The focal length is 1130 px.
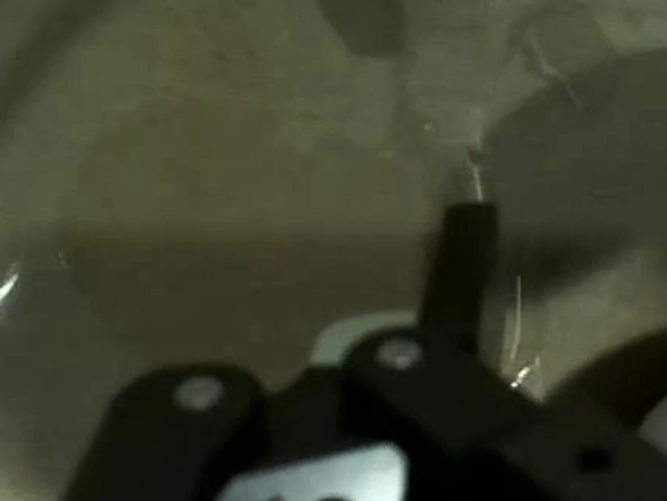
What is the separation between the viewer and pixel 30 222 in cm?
20.7

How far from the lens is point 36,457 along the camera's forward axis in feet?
0.77

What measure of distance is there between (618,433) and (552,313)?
11.2cm

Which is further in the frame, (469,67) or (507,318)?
(507,318)

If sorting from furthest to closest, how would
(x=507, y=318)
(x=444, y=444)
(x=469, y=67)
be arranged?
(x=507, y=318) > (x=469, y=67) > (x=444, y=444)

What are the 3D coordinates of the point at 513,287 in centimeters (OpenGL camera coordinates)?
(3.2, -0.7, -20.4)

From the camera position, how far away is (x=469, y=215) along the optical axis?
0.15 metres

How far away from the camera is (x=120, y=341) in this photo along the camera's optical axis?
0.22 meters

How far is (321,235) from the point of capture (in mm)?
203

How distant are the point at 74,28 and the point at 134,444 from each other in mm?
96

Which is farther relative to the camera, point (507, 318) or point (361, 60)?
point (507, 318)

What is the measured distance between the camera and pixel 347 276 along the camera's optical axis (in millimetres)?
207

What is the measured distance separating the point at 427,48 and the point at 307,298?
5.3cm

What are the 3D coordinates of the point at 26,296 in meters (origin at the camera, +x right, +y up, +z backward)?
(-0.051, -0.007, -0.215)

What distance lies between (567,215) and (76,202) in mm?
82

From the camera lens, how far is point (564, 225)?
0.20 meters

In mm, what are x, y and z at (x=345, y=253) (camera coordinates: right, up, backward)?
(3, 0, -204)

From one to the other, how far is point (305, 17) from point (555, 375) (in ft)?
0.27

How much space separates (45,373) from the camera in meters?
0.22

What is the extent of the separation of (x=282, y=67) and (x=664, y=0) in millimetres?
62

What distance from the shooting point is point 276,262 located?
20.6cm

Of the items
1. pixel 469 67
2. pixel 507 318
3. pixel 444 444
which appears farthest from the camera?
pixel 507 318

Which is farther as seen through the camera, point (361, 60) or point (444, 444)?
point (361, 60)
